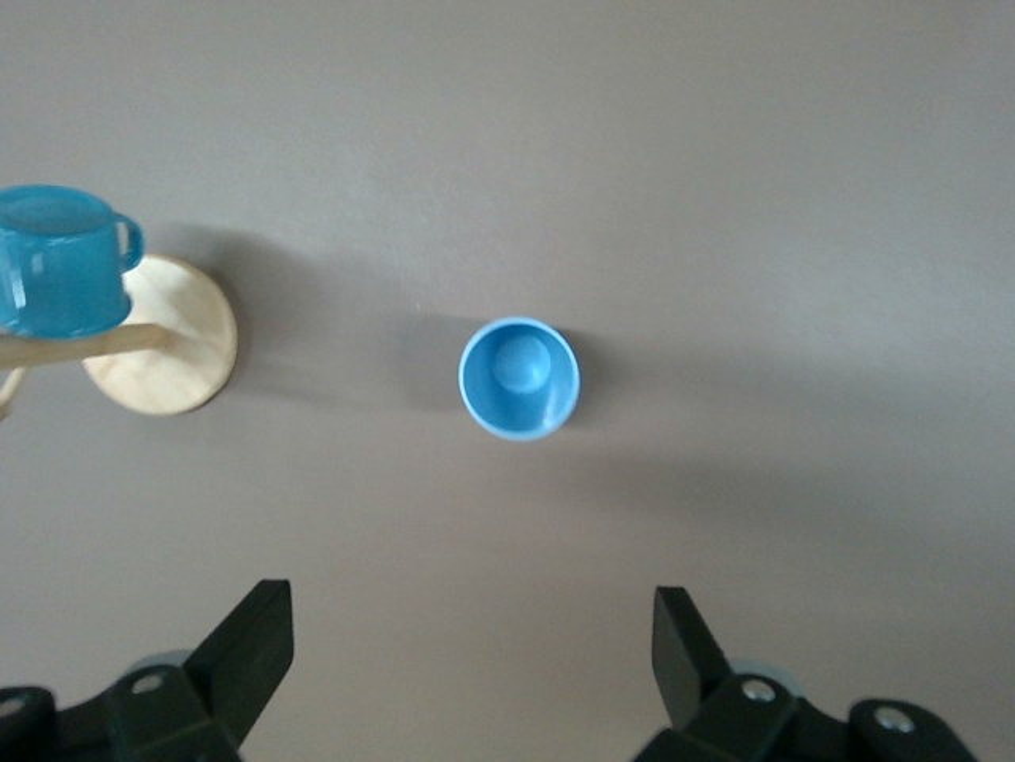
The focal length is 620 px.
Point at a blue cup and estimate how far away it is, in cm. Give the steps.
Pixel: (65, 262)
Edge pixels: (72, 189), (72, 337)
Apparent span = 337 - 189 = 148 px
True span ≈ 8.8 cm
Distance = focal length * true span / apparent span = 620 * 8.8 / 148 = 36.9 cm
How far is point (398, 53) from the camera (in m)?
0.47
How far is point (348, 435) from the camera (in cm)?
51.7
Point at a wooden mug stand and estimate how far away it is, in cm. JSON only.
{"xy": [167, 361], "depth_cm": 50.0}
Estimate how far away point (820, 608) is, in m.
0.53
